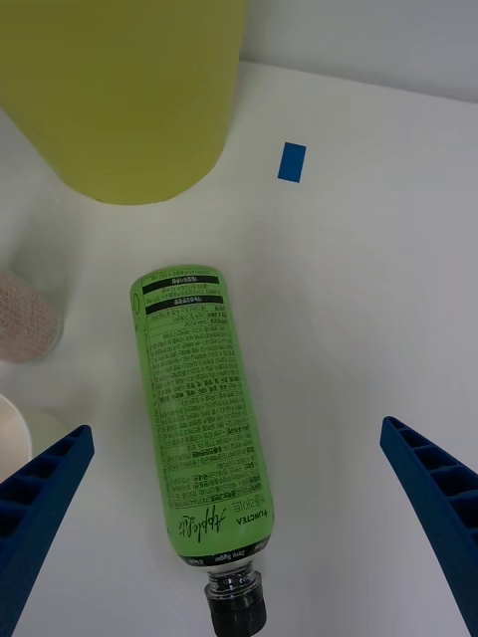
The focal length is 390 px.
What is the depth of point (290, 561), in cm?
25.2
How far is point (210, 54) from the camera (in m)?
0.207
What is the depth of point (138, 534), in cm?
25.1
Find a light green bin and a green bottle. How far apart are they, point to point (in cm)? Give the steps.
Light green bin: at (119, 94), depth ≈ 20.1 cm
Green bottle: at (200, 407), depth ≈ 21.1 cm
Difference in the image plane ≈ 17.0 cm
Depth difference = 21.1 − 20.1 = 1.0 cm
Straight-line distance = √(difference in the image plane² + depth difference²) = √(17.0² + 1.0²) = 17.0 cm
